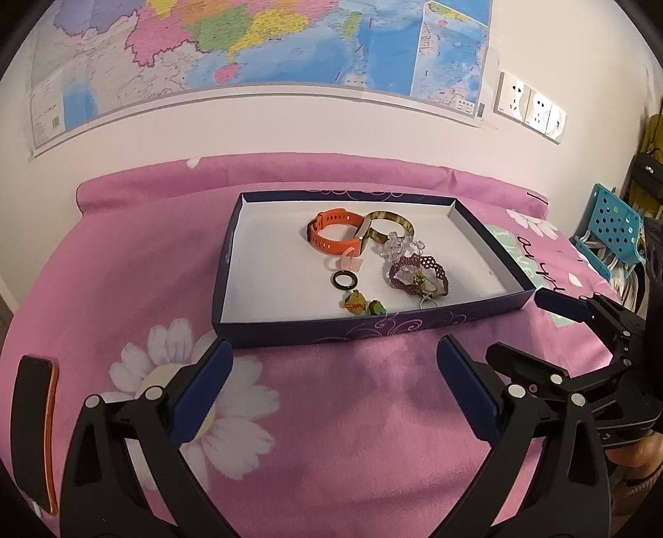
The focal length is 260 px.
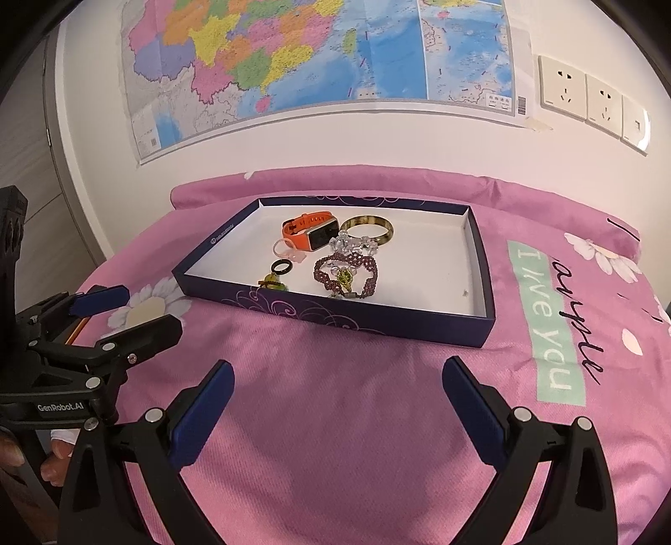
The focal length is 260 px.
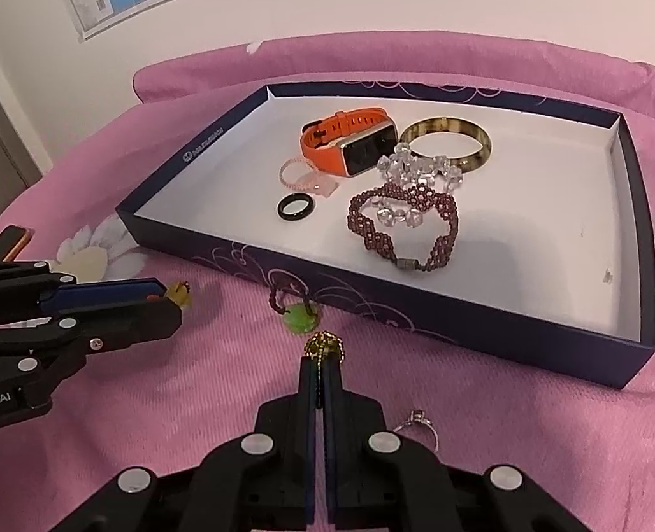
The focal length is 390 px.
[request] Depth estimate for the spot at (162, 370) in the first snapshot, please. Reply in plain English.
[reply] It's 5.5 in away.
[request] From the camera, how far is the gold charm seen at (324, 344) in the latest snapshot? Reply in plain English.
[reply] Close to 4.9 in.
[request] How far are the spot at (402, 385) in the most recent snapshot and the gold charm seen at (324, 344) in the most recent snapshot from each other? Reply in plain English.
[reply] Close to 1.6 in.
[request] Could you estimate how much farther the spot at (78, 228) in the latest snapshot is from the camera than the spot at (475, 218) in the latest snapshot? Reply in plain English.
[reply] The spot at (78, 228) in the latest snapshot is farther by 3.7 in.
